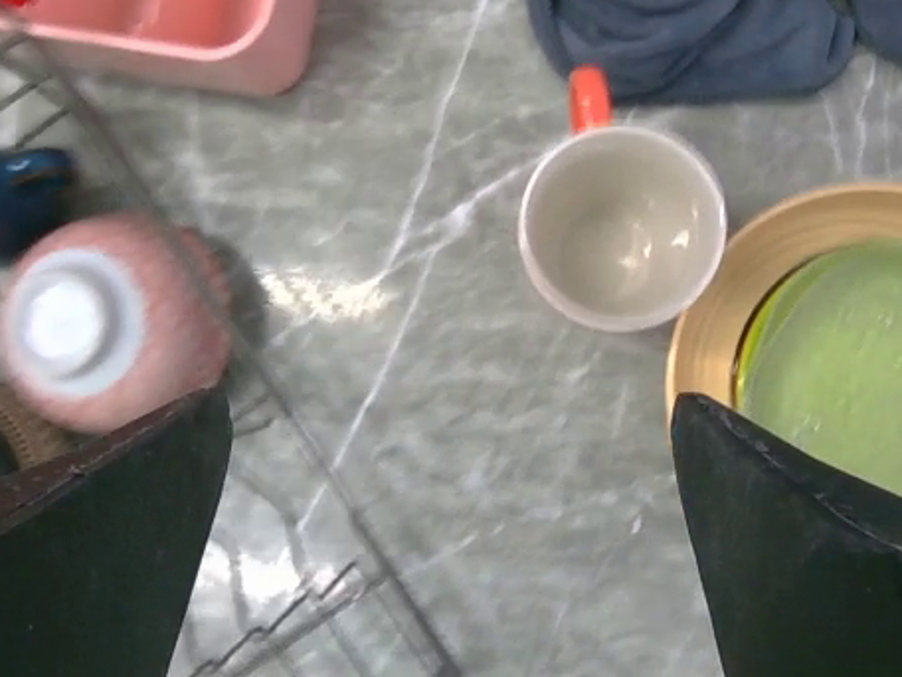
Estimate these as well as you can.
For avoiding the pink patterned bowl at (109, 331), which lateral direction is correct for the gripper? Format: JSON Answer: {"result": "right"}
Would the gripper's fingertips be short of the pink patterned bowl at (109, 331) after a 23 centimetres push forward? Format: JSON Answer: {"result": false}
